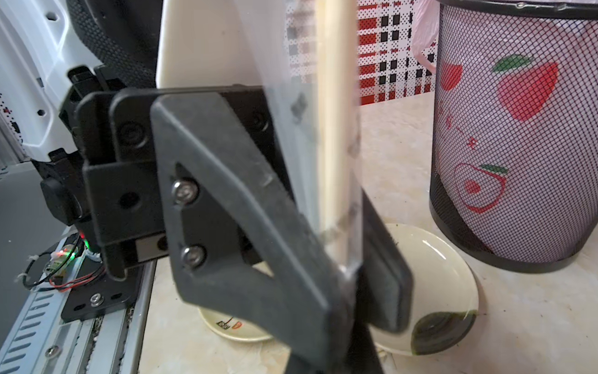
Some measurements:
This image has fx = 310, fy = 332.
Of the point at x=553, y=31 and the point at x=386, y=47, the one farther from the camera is the point at x=386, y=47.
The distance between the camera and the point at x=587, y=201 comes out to 282 millimeters.
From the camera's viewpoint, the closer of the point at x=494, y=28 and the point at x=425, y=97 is the point at x=494, y=28.
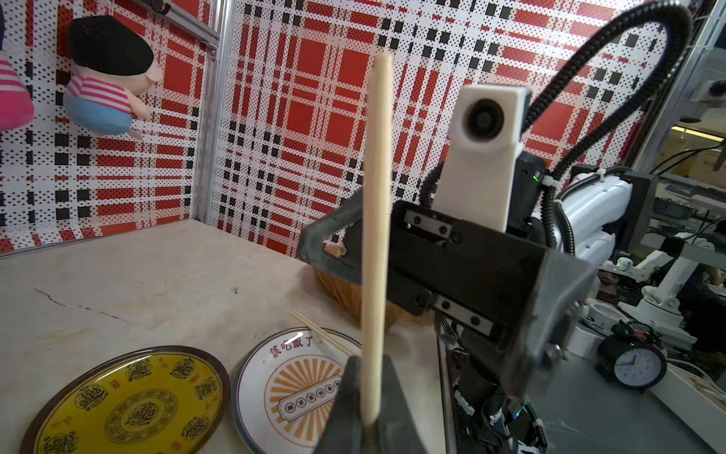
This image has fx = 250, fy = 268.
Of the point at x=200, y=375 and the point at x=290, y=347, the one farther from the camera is the point at x=290, y=347.
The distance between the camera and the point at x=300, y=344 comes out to 388 millimeters.
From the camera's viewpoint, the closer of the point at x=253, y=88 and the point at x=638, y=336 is the point at x=638, y=336.
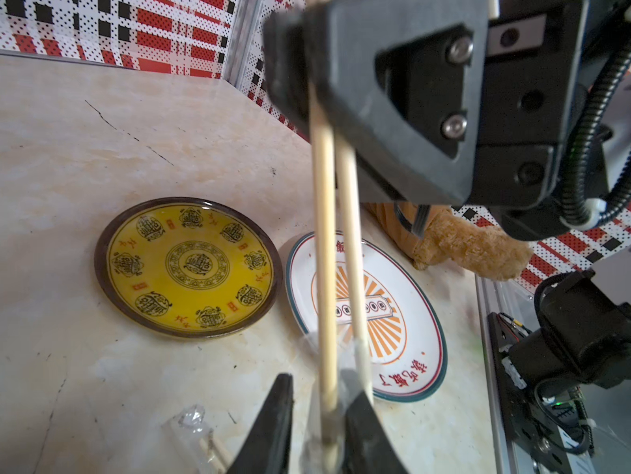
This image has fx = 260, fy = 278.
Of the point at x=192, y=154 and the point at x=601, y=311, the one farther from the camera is the point at x=192, y=154.
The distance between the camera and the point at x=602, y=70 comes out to 89 millimeters.
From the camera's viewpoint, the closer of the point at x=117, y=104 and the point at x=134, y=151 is the point at x=134, y=151.
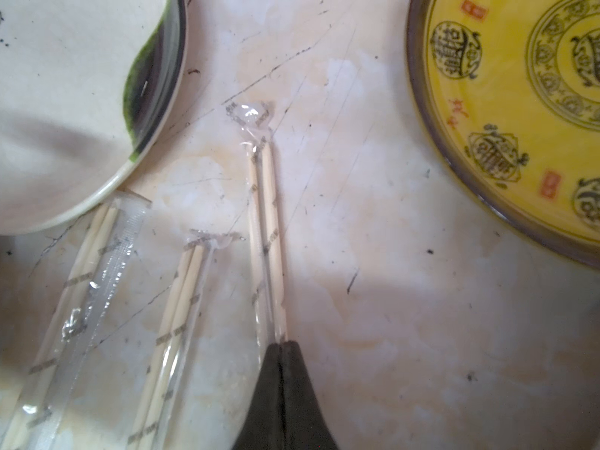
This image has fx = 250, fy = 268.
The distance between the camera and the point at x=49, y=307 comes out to 111 millimeters.
